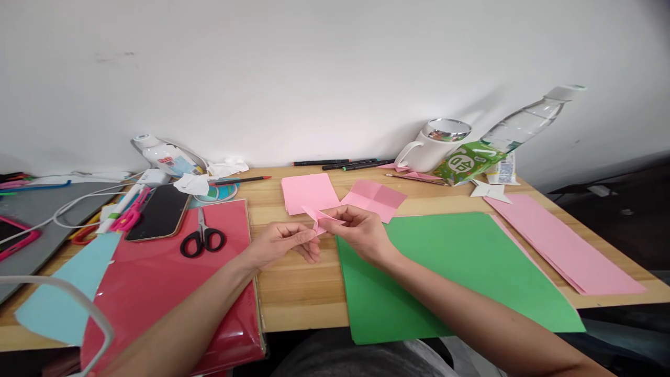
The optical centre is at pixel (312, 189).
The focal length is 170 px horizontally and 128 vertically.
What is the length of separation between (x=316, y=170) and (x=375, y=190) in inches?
6.24

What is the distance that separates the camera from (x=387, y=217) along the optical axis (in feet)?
1.041

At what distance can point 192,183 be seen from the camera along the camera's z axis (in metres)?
0.358

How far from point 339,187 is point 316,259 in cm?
21.1

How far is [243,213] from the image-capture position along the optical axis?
32.8cm

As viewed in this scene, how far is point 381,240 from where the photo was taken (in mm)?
202

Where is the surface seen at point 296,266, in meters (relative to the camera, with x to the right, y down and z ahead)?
(-0.026, 0.165, 0.269)

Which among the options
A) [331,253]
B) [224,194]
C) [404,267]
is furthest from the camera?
[224,194]

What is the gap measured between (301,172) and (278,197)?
0.361 feet

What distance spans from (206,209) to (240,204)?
2.48 inches

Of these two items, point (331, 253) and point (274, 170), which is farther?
point (274, 170)

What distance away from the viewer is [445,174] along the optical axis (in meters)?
0.378

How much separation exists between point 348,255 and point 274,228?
0.138 m

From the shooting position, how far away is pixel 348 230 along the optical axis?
0.215 m

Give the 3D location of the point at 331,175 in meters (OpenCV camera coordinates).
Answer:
(0.046, -0.047, 0.409)

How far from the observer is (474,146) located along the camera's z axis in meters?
0.320

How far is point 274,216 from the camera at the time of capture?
336mm

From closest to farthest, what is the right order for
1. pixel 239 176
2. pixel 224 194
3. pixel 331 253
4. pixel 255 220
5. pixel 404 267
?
pixel 404 267 < pixel 331 253 < pixel 255 220 < pixel 224 194 < pixel 239 176

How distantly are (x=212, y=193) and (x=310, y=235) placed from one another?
27.2 cm

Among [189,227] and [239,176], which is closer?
[189,227]

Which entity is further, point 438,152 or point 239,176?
point 239,176

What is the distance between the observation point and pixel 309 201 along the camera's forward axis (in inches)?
13.35

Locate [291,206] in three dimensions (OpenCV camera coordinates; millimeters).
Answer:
(-44, 44, 333)
